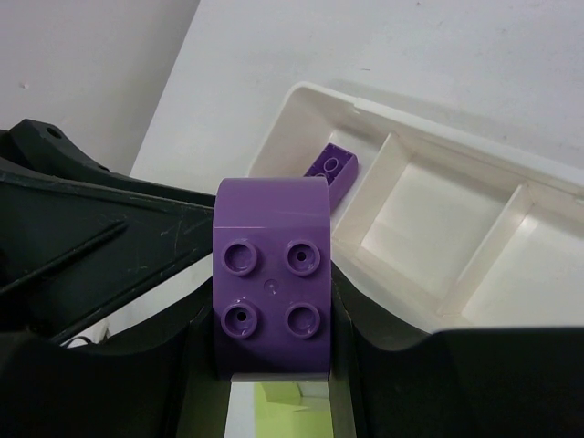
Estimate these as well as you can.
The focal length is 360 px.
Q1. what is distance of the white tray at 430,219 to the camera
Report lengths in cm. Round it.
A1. Close to 24 centimetres.

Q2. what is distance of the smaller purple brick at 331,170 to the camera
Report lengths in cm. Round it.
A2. Close to 29 centimetres.

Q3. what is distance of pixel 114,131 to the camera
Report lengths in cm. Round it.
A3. Close to 63 centimetres.

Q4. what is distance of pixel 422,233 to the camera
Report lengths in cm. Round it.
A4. Close to 25 centimetres.

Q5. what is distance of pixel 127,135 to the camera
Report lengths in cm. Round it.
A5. Close to 65 centimetres.

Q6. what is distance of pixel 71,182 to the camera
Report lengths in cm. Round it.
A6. Close to 12 centimetres.

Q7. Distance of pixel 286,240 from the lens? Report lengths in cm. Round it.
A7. 9 centimetres or so.

